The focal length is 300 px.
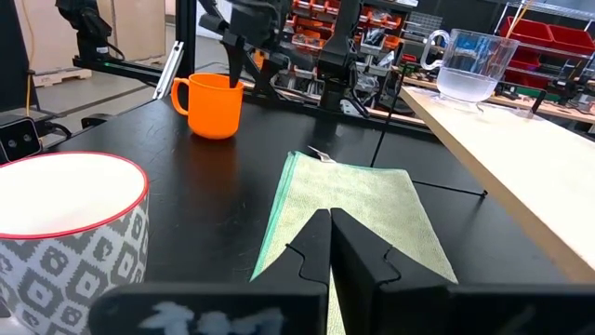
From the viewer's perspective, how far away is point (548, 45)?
320.3 cm

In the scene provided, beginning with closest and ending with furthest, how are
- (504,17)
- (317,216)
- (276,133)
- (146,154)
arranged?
(317,216)
(146,154)
(276,133)
(504,17)

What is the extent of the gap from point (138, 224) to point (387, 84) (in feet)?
8.051

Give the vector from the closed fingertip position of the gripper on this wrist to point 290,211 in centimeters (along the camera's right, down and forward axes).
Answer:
(-2.1, 3.2, 25.1)

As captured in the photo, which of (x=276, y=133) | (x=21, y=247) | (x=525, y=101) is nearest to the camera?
(x=21, y=247)

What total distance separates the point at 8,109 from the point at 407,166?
2.782m

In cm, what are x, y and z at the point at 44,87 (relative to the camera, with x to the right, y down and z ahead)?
(-233.7, -75.4, 273.4)

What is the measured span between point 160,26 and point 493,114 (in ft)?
13.565

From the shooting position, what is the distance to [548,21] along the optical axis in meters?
3.520

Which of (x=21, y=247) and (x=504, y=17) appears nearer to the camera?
(x=21, y=247)

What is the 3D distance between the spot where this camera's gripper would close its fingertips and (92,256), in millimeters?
127

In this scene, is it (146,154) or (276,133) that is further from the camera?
(276,133)

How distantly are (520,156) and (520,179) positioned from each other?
0.056 meters

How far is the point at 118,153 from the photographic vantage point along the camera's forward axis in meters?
0.414

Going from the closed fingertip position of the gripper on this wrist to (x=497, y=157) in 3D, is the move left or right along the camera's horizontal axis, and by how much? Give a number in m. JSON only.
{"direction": "right", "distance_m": 0.139}

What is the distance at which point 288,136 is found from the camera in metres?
0.575

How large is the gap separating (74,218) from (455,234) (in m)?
0.400

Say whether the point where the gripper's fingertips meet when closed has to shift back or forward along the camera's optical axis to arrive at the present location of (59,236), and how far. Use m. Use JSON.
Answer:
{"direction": "forward", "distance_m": 0.029}

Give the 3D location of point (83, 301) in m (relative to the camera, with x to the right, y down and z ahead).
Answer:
(-0.118, 0.072, 0.163)

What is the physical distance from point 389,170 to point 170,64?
0.528 metres

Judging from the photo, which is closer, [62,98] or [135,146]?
[135,146]

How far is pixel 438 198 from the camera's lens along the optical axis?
1.525 ft

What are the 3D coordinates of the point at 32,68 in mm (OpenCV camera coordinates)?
(-2192, -827, 2450)

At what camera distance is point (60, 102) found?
8.345 ft

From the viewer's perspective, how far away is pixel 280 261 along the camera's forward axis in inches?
2.58

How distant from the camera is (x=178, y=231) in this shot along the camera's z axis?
30.4cm

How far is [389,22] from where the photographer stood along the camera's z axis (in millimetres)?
2141
